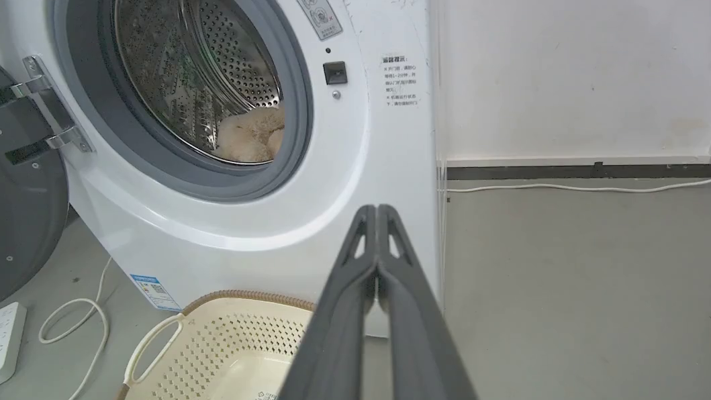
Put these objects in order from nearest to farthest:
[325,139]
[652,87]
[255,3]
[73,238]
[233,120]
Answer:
[255,3] → [325,139] → [233,120] → [652,87] → [73,238]

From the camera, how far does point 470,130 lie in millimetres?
873

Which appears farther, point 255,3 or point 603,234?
point 603,234

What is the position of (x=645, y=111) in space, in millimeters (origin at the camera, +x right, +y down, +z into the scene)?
(684, -210, 728)

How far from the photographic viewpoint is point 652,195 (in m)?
0.773

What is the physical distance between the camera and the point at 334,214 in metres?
0.430

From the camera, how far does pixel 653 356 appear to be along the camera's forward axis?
1.639 ft

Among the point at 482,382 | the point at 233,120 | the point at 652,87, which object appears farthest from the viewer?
the point at 652,87

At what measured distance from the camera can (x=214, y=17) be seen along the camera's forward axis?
650 mm

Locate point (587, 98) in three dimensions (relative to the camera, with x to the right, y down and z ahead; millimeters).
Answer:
(550, -241, 749)

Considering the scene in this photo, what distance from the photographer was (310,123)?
38.3 cm

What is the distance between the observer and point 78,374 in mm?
663

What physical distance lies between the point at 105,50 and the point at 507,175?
3.016 ft

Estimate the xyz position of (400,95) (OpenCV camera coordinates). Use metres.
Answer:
(0.042, -0.100, 0.312)

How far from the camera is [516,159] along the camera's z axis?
34.87 inches

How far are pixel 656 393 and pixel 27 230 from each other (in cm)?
95.7

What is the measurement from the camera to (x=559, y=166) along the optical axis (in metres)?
0.857

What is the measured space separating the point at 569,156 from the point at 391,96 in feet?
2.450

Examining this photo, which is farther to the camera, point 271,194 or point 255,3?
point 271,194

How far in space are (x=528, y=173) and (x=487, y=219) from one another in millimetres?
201

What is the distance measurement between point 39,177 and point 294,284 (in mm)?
387

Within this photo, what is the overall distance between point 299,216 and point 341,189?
0.088m
